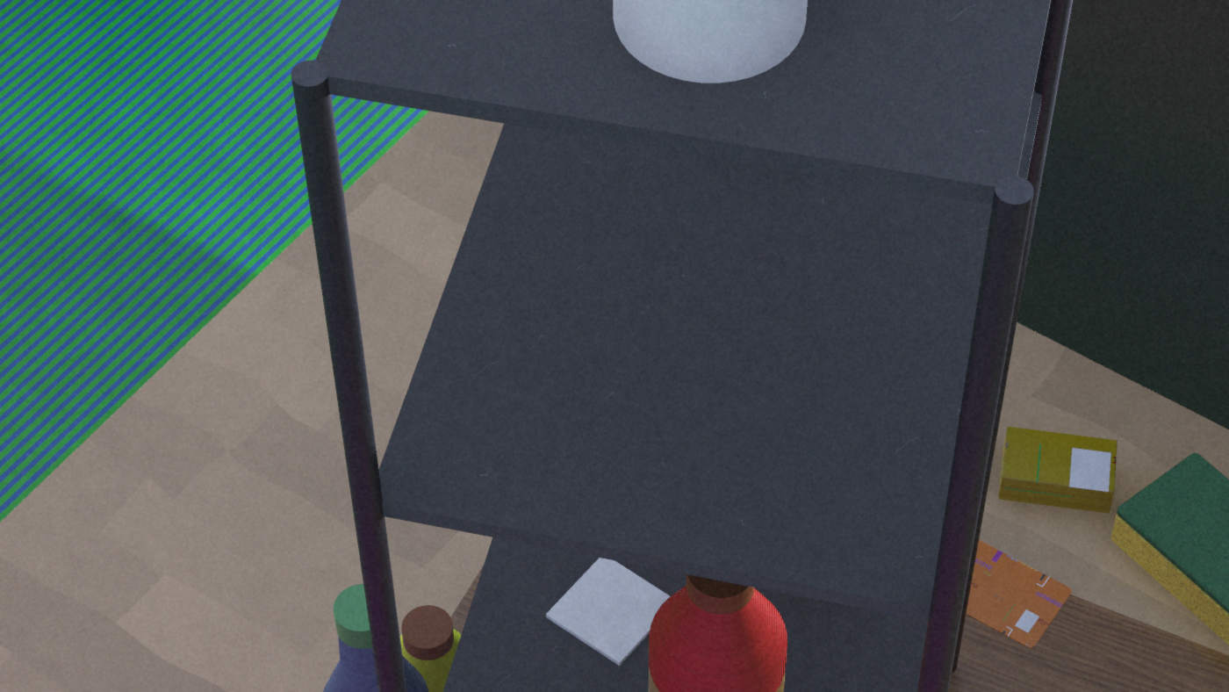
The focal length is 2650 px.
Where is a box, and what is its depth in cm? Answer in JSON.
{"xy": [1058, 469], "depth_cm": 171.2}
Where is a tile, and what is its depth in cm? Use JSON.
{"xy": [608, 609], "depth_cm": 136.3}
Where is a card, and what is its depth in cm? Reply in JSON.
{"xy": [1013, 596], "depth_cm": 167.8}
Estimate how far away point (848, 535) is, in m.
1.090
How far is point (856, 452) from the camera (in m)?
1.117
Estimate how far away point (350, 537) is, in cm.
171.2
